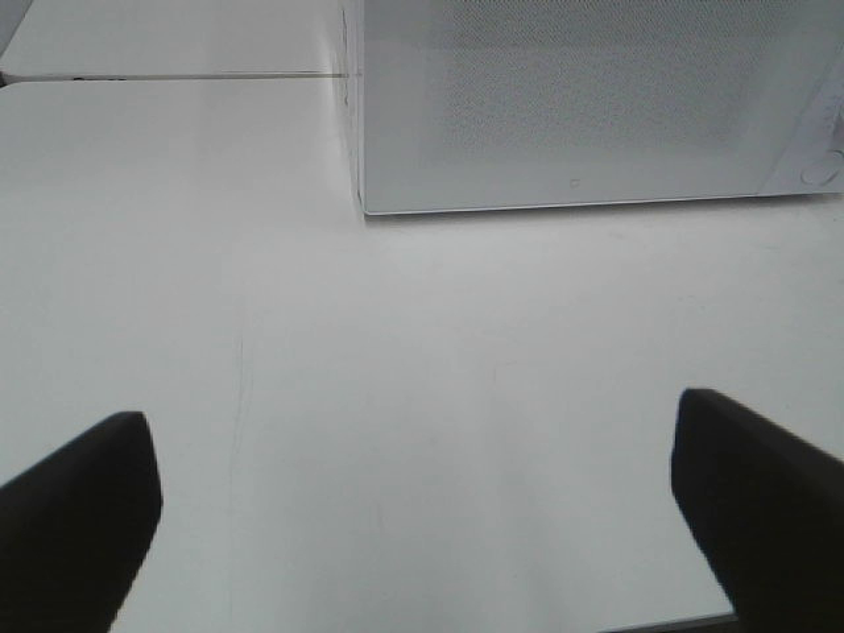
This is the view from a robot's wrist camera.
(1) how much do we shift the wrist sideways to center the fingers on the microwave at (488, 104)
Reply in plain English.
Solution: Something like 55 mm right.
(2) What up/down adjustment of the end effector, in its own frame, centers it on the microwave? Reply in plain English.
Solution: Looks like 29 mm up.
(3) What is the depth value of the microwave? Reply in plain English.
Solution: It's about 466 mm away.
